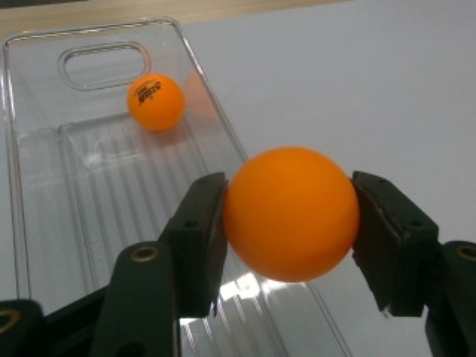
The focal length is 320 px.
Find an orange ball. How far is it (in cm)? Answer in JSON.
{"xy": [290, 214], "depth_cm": 7.5}
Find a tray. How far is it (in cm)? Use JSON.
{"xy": [103, 174], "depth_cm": 22.3}
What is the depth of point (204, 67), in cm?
29.6
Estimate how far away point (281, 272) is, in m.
0.082
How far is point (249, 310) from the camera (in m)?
0.189
